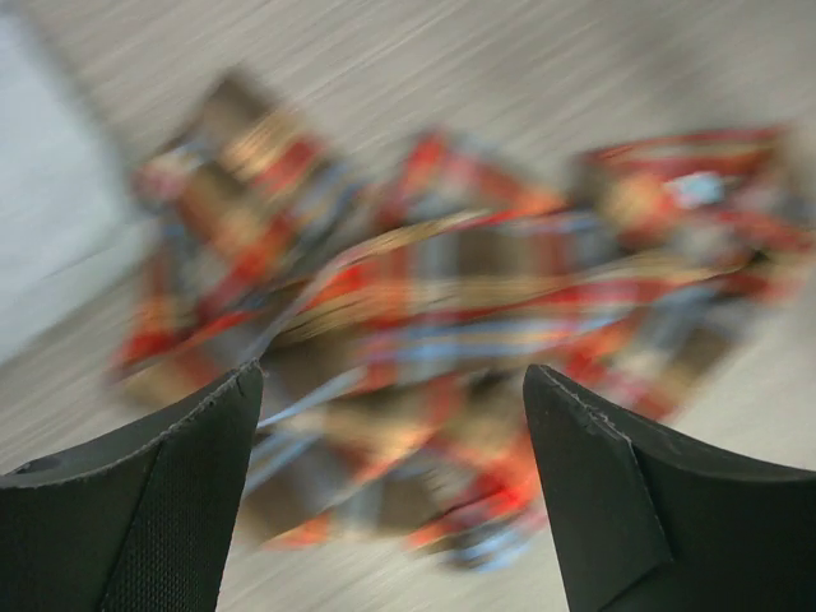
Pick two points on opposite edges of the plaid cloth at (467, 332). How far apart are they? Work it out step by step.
Physical size ~ 42.2 cm
Edges: (142, 299), (720, 358)
Apparent size = sqrt((720 - 142)**2 + (358 - 299)**2) = 581 px
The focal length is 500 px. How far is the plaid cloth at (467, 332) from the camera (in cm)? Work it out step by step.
Depth = focal length * physical size / apparent size = 500 * 42.2 / 581 = 36.3 cm
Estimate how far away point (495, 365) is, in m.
0.315
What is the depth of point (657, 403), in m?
0.356
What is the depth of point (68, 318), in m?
0.359
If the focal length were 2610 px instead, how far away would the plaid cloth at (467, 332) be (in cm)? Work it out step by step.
Depth = focal length * physical size / apparent size = 2610 * 42.2 / 581 = 189.6 cm
